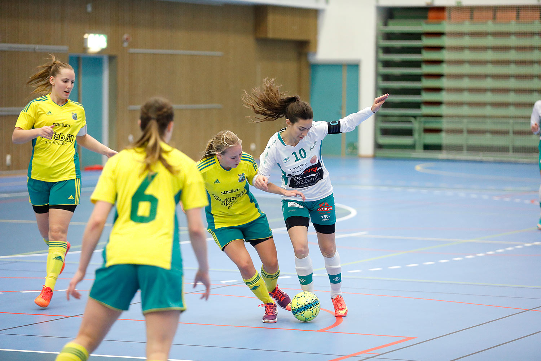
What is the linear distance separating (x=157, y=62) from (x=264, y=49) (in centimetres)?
620

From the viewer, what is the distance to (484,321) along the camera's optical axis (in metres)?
10.1

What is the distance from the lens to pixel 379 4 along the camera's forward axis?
42149mm

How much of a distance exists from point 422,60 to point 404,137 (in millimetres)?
2607

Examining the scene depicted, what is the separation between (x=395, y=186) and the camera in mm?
28626

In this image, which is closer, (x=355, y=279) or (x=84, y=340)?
(x=84, y=340)

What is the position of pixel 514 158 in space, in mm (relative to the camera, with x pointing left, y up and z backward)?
(-7537, 686, -40540)

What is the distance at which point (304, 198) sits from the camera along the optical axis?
33.7ft

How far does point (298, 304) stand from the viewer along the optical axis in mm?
9979

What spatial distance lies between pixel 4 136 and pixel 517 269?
18.9m

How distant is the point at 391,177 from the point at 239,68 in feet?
31.8

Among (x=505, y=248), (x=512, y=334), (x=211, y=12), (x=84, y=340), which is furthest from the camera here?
(x=211, y=12)

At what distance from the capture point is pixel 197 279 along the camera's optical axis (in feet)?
21.0

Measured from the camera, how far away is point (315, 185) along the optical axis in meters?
10.5

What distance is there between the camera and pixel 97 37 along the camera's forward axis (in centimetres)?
3291

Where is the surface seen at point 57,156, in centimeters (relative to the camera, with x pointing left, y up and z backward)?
(185, 21, -1139)

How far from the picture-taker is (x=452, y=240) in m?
17.1

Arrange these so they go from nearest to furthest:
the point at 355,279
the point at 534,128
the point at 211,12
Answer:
the point at 355,279 → the point at 534,128 → the point at 211,12

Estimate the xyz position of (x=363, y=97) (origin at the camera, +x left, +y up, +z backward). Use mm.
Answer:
(-3041, 2721, -43072)

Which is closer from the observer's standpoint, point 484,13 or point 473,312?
point 473,312

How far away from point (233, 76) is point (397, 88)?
6.73 meters

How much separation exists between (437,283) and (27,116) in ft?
13.8

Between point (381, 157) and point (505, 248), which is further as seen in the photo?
point (381, 157)
